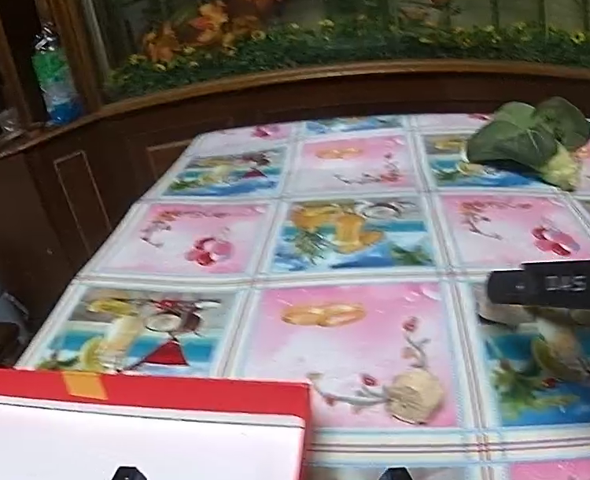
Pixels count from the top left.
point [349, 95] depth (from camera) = 128.9 cm
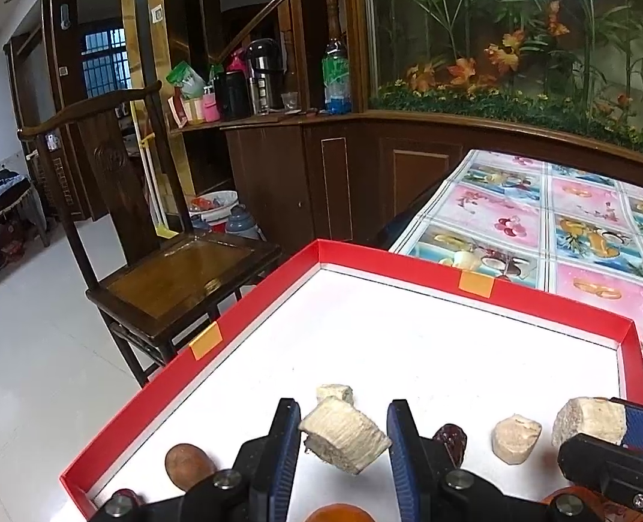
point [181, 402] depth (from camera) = 20.5 cm
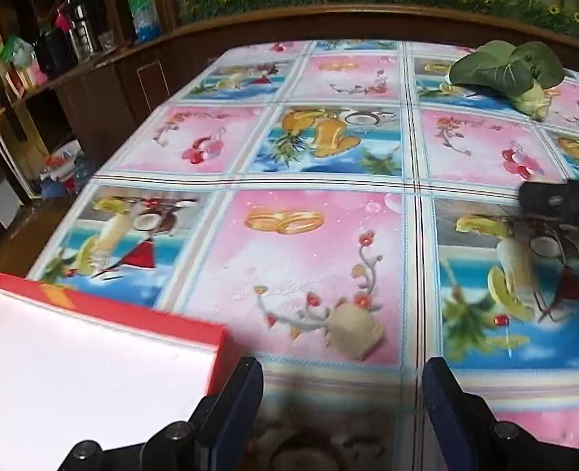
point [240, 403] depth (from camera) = 9.2 cm
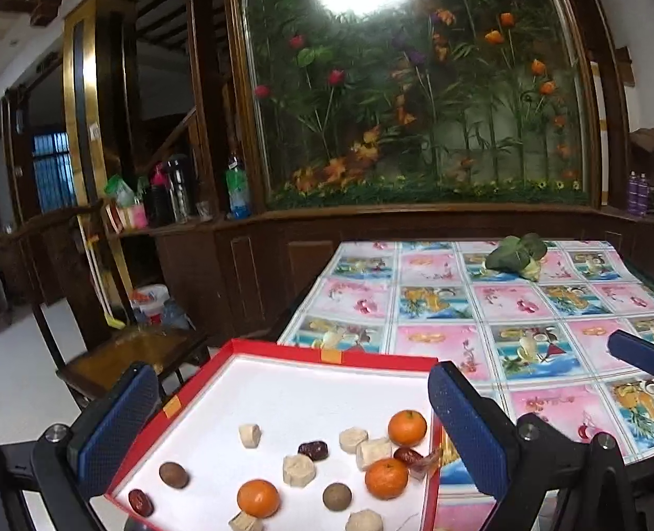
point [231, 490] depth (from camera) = 21.6 cm
